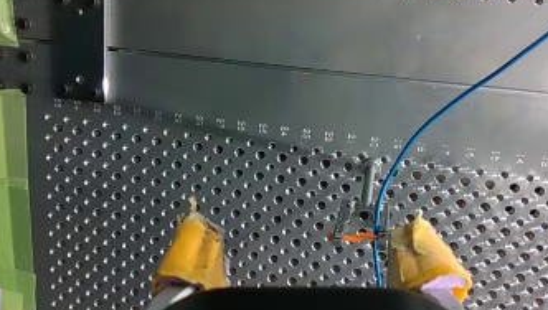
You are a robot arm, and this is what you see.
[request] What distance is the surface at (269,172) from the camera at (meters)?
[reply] approx. 0.453 m
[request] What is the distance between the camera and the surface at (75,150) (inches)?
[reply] approx. 19.4 in
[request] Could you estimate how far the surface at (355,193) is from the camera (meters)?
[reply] approx. 0.440 m
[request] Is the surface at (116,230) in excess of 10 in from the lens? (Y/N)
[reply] Y
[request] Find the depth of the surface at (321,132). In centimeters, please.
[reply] approx. 43.5 cm
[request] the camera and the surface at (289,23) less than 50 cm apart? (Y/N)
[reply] Y
